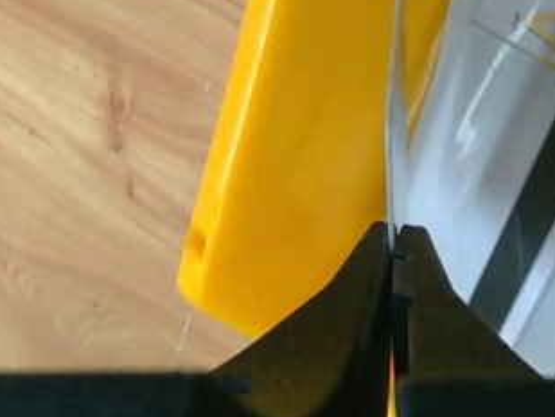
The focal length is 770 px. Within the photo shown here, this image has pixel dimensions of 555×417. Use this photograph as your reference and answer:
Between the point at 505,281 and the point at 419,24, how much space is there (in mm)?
75

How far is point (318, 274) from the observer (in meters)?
0.23

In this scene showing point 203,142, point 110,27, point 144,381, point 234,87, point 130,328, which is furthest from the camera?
point 130,328

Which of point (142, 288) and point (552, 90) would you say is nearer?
point (552, 90)

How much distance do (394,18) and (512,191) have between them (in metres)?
0.06

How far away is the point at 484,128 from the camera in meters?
0.20

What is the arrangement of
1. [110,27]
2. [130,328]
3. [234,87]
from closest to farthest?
1. [234,87]
2. [110,27]
3. [130,328]

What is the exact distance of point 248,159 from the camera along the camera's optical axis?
0.615 feet

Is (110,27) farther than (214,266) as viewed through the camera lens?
Yes

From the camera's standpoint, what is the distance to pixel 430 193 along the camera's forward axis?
0.22 meters

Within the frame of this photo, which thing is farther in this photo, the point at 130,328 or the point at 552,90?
the point at 130,328

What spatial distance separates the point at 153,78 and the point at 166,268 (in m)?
0.08

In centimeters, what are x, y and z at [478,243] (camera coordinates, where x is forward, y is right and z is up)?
(21.4, 5.7, -1.0)

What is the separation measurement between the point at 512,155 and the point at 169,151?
0.542 feet

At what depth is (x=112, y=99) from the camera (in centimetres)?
34.8

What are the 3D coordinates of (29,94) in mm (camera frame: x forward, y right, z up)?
(392, -115, 55)

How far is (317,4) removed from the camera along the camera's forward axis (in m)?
0.17

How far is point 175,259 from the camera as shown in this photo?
0.34 m

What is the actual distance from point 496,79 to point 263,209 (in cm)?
7.0

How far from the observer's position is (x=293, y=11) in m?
0.17

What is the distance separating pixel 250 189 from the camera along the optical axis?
19.3 centimetres

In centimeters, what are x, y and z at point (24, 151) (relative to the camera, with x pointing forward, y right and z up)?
(40.5, -12.0, 2.9)

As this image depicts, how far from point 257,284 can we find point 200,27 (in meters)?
0.13
